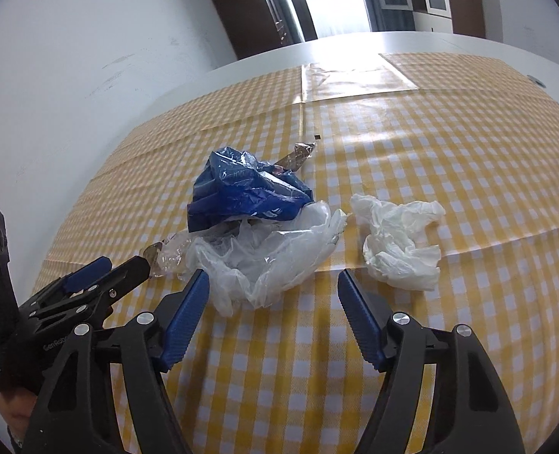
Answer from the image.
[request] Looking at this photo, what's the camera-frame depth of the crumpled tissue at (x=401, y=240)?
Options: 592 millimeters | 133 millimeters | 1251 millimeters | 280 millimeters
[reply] 133 millimeters
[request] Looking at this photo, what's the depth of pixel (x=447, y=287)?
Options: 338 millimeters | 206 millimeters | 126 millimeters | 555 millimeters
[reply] 126 millimeters
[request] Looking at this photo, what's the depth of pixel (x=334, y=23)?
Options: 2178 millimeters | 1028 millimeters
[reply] 2178 millimeters
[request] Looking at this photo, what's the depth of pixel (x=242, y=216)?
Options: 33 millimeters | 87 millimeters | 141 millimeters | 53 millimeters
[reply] 141 millimeters
